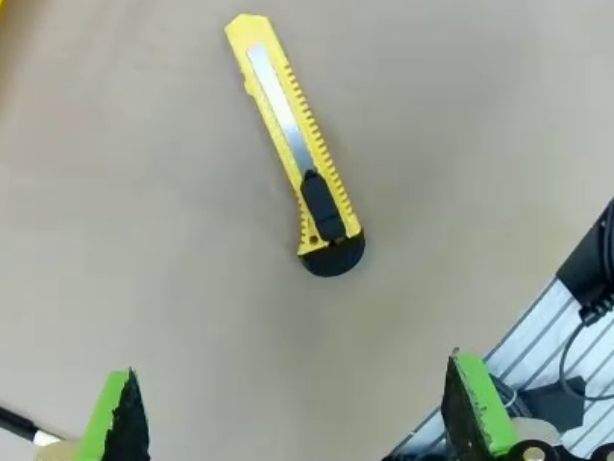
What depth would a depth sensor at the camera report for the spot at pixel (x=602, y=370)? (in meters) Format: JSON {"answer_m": 0.497}
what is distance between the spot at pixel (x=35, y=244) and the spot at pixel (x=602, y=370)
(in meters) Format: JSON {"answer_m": 0.526}
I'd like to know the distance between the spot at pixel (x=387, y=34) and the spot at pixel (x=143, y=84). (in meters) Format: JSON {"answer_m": 0.131}
